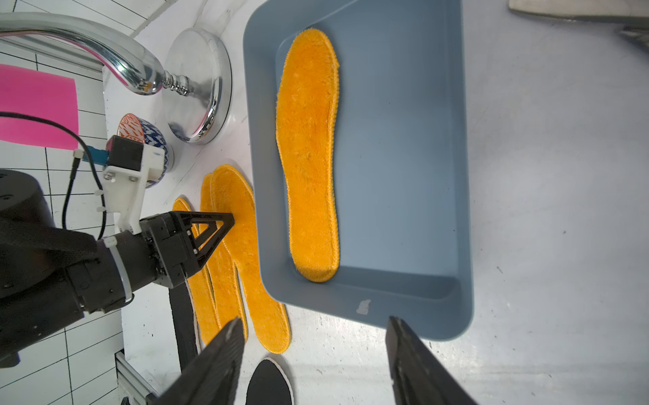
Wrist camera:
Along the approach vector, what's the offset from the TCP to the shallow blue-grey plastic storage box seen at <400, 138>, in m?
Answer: approx. 0.133 m
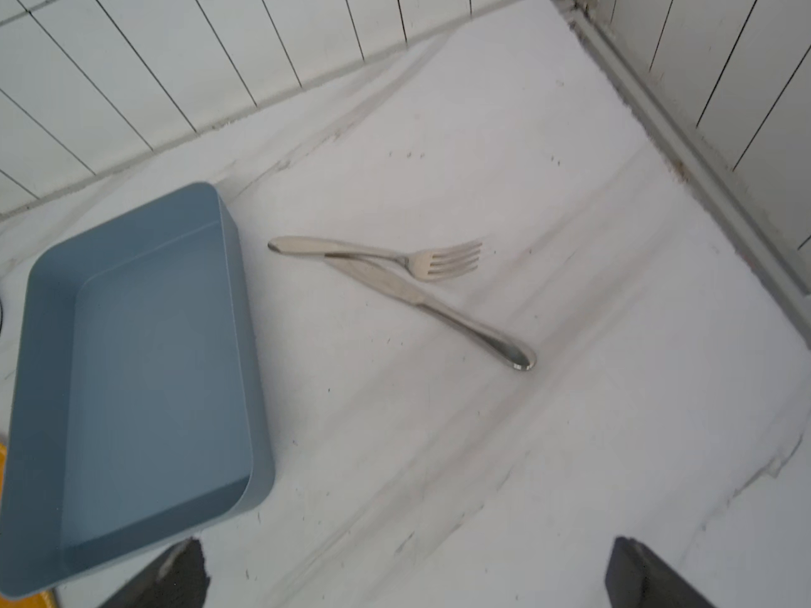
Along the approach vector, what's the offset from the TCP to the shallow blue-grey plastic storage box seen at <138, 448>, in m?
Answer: approx. 0.188 m
